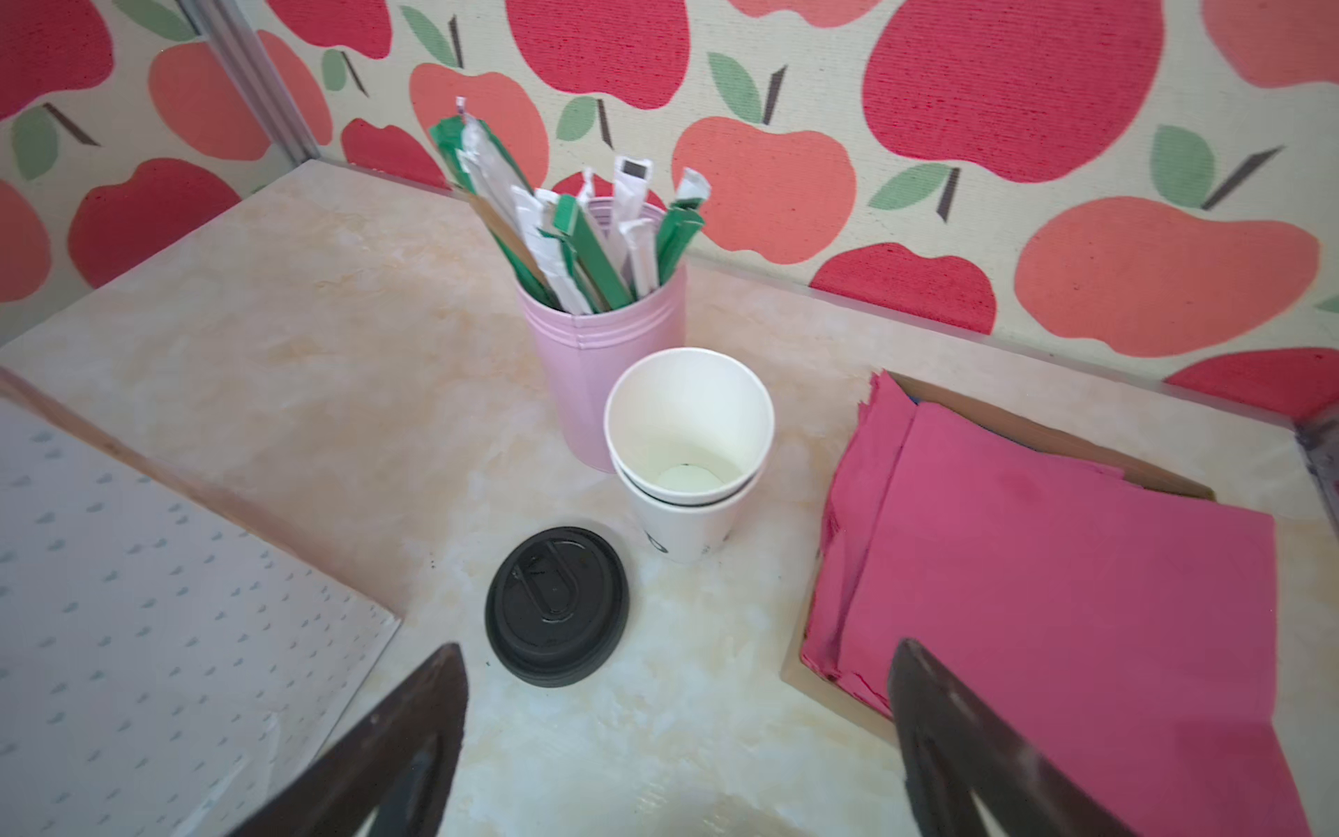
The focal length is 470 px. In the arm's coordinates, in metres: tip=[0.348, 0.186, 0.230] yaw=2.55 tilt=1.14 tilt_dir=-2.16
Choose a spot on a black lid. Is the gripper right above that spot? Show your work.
Black lid: at (555, 612)
Where the gripper would land: (676, 752)
Error right in the image ~ -0.072 m
Error up in the image ~ 0.065 m
Image right, in the arm's axes = (cos(yaw), sin(yaw)) = (cos(2.55), sin(2.55)) = (-0.830, 0.558)
Image up, in the arm's axes = (-sin(yaw), cos(yaw)) = (-0.558, -0.830)
Move = error right * image right + error up * image up = -0.072 * (-0.830, 0.558) + 0.065 * (-0.558, -0.830) = (0.023, -0.094) m
Goal = tip + move = (0.348, 0.186) + (0.023, -0.094) = (0.371, 0.092) m
Distance to move = sqrt(0.023**2 + (-0.094)**2) = 0.097 m
Lined up (within 0.02 m)? 0.097 >= 0.02, so no
